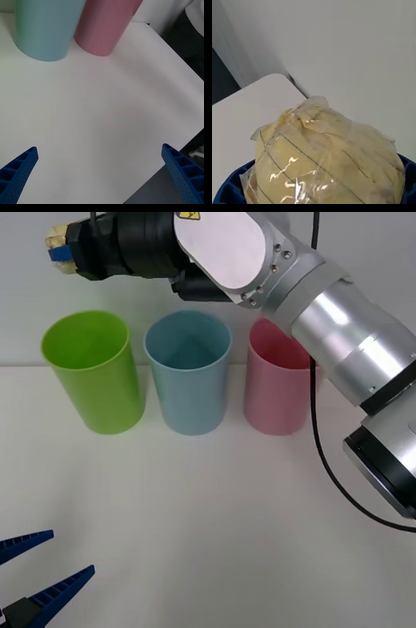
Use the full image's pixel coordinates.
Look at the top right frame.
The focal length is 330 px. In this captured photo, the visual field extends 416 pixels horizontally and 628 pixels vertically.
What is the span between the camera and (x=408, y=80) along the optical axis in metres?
0.362

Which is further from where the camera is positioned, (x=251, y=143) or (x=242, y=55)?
(x=242, y=55)

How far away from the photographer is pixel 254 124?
2.311ft

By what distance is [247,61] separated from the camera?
126.0 centimetres

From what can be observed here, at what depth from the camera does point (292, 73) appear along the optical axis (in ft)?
2.512

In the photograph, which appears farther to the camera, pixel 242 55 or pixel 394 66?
pixel 242 55

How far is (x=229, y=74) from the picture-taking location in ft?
7.100

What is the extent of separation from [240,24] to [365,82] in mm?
665

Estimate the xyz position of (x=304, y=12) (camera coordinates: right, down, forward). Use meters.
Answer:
(-0.015, -0.141, 0.515)

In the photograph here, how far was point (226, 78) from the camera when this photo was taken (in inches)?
85.46

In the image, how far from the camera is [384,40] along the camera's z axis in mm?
360

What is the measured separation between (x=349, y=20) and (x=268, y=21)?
13.98 inches

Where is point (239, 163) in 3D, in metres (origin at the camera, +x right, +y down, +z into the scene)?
(-0.139, 0.112, 0.644)

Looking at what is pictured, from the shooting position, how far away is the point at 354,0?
36.7 centimetres

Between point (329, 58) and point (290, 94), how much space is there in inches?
9.35

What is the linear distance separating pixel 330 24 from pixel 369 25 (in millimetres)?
97
